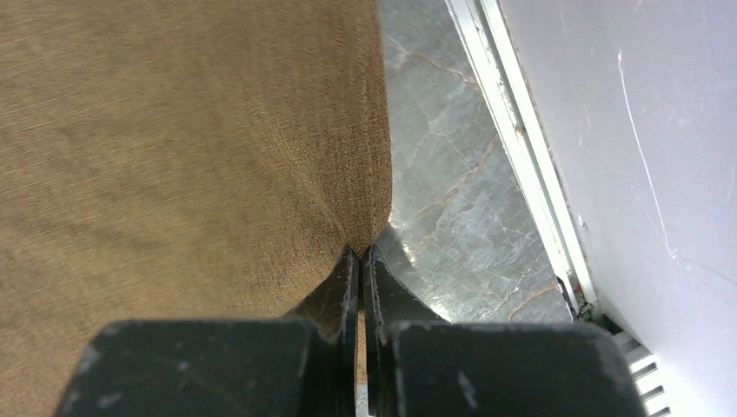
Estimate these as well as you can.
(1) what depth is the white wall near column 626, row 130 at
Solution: About 18.7 cm.
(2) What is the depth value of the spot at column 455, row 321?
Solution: About 25.4 cm.
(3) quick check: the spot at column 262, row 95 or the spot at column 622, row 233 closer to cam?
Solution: The spot at column 262, row 95.
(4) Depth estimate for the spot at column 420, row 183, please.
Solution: About 21.6 cm.
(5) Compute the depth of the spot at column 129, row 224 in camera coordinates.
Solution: About 19.9 cm.
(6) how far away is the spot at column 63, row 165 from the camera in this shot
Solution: About 18.4 cm.
